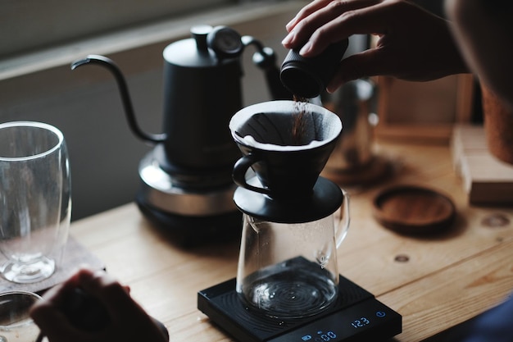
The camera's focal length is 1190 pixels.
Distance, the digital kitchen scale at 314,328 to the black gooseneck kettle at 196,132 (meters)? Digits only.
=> 0.29
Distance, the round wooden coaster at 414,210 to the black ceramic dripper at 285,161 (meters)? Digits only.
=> 0.38
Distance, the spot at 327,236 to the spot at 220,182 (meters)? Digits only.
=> 0.18
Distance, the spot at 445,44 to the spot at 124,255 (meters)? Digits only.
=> 0.43
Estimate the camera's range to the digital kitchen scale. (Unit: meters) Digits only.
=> 1.15
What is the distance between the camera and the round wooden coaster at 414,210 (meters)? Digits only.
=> 1.42
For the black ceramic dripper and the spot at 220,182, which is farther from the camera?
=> spot at 220,182
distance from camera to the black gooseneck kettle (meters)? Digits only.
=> 1.32
